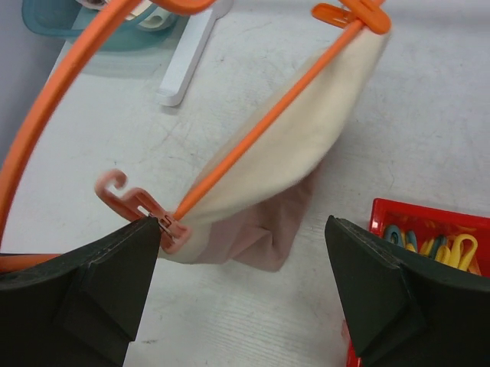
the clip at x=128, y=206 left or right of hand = left
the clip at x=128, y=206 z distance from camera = 14.1cm
